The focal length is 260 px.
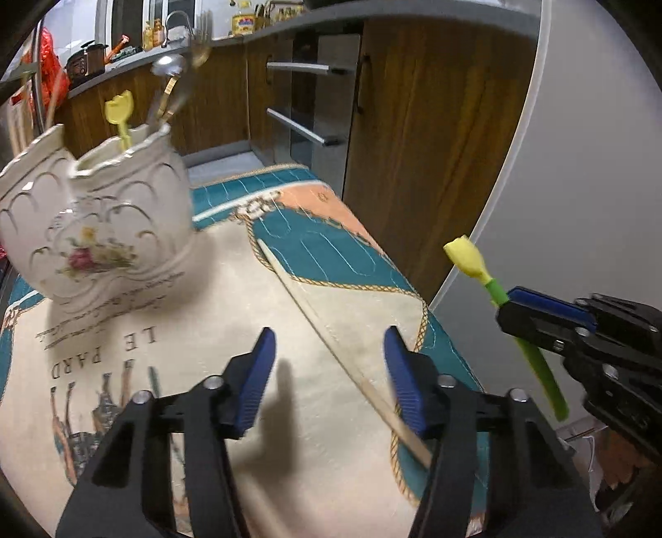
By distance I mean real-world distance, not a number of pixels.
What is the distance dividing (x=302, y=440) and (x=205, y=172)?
60.31 inches

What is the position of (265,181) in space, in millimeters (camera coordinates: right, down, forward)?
(-65, -95, 249)

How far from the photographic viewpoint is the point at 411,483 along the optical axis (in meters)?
0.089

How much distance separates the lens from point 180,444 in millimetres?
92

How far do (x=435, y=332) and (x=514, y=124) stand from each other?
1.037 ft

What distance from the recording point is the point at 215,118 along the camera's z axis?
1195mm

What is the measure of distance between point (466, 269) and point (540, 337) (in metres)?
0.054

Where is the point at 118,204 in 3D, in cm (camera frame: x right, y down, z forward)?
(-12.2, -3.9, 10.8)

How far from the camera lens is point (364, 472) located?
0.308 feet

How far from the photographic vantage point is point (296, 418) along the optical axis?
0.112m

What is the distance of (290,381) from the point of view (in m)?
0.125

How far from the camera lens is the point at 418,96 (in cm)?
35.7

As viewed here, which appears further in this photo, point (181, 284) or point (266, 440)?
point (181, 284)

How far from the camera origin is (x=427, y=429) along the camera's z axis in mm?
60

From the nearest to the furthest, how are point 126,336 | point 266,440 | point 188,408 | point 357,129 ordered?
point 188,408, point 266,440, point 126,336, point 357,129

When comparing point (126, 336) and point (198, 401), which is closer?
point (198, 401)

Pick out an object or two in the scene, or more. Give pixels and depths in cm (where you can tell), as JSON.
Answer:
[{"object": "white double-pot ceramic holder", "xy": [104, 214]}, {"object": "thin wooden chopstick", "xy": [315, 319], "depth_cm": 15.2}, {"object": "tablecloth", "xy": [257, 297], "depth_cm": 16.0}]

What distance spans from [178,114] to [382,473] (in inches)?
63.81
